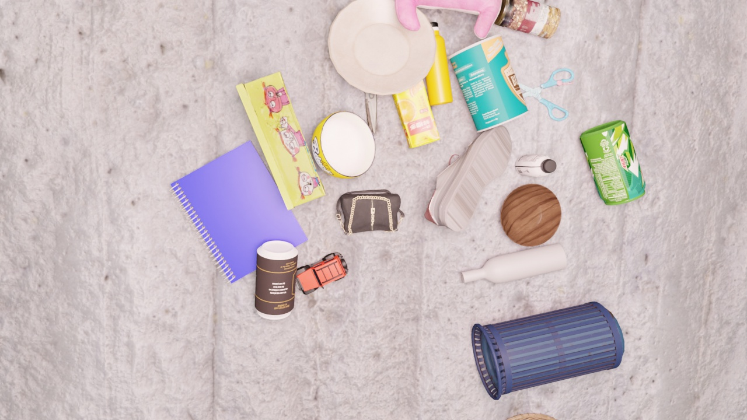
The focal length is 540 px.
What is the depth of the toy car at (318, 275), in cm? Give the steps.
Opposite edges: (297, 283), (345, 261)
Actual size ≈ 9.8 cm
Size in the image = √((345 − 297)² + (283 − 261)²) = 53 px
Depth = focal length × actual size ÷ size in the image = 540 × 9.8 ÷ 53 = 99.8 cm
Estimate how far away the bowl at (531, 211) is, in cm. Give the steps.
Opposite edges: (531, 184), (531, 246)
Actual size ≈ 12.0 cm
Size in the image = 246 − 184 = 62 px
Depth = focal length × actual size ÷ size in the image = 540 × 12.0 ÷ 62 = 104.5 cm
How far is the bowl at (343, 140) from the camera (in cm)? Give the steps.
Opposite edges: (343, 111), (343, 178)
Actual size ≈ 12.0 cm
Size in the image = 178 − 111 = 67 px
Depth = focal length × actual size ÷ size in the image = 540 × 12.0 ÷ 67 = 96.7 cm
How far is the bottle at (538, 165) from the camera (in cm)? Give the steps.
Opposite edges: (514, 165), (556, 165)
Actual size ≈ 7.6 cm
Size in the image = 556 − 514 = 42 px
Depth = focal length × actual size ÷ size in the image = 540 × 7.6 ÷ 42 = 97.7 cm
